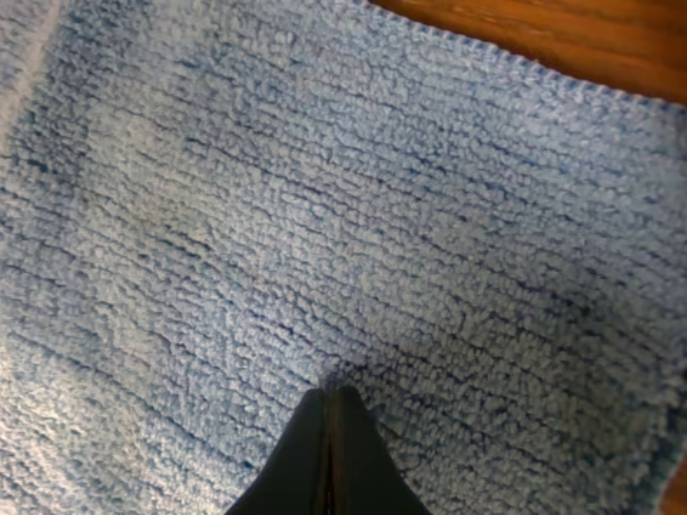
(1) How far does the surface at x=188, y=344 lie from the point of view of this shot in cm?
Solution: 10.5cm.
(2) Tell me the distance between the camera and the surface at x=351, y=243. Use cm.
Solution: 9.9cm.
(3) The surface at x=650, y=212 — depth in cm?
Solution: 8.9cm.
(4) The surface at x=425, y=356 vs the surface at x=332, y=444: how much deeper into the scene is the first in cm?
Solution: 2.1cm.
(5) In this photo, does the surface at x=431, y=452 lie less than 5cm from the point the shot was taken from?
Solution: No.
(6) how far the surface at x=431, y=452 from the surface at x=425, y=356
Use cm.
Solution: 1.9cm.
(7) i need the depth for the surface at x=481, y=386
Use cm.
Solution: 9.4cm.
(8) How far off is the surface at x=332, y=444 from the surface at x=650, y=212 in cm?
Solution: 7.2cm.
